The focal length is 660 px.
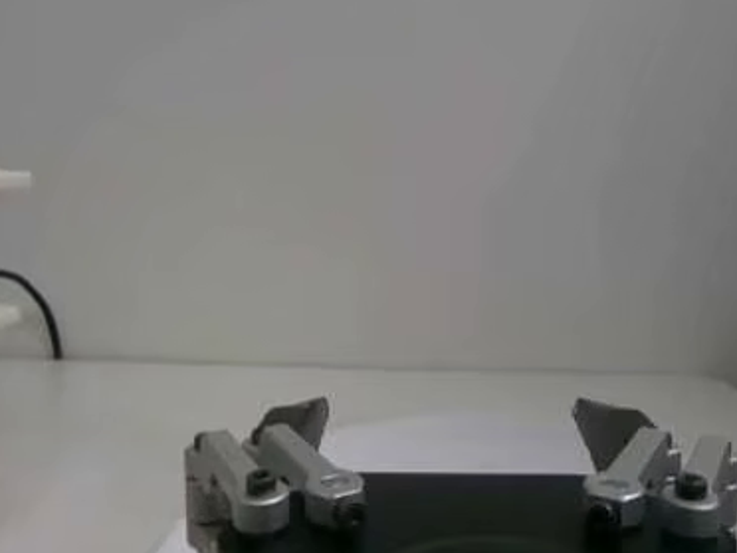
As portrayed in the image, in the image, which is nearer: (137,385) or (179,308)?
(137,385)

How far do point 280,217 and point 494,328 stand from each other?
0.23 meters

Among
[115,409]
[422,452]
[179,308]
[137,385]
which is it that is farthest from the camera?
[179,308]

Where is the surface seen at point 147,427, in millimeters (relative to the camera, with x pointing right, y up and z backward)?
(-158, -108, -489)

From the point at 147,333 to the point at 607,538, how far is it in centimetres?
56.1

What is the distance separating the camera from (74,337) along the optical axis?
2.099 feet

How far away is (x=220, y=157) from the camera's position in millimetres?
603

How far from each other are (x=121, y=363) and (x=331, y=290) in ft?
0.68

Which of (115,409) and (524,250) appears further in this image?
(524,250)

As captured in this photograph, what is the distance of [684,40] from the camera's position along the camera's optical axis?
55.8cm

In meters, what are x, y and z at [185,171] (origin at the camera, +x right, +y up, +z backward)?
(-0.164, 0.095, -0.607)

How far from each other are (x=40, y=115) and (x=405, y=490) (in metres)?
0.57

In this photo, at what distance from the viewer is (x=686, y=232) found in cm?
59.1

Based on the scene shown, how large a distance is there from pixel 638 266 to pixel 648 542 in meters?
0.51

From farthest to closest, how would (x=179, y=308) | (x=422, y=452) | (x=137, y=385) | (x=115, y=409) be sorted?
1. (x=179, y=308)
2. (x=137, y=385)
3. (x=115, y=409)
4. (x=422, y=452)

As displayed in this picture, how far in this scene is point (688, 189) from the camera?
583 millimetres

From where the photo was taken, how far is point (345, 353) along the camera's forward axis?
0.63 m

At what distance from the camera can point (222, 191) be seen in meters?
0.61

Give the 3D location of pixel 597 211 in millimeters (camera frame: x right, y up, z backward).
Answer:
(212, 60, -591)

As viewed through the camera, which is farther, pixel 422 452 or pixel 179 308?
pixel 179 308

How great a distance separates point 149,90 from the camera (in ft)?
1.96

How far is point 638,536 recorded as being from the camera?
13.8cm

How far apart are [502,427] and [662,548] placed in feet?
1.07
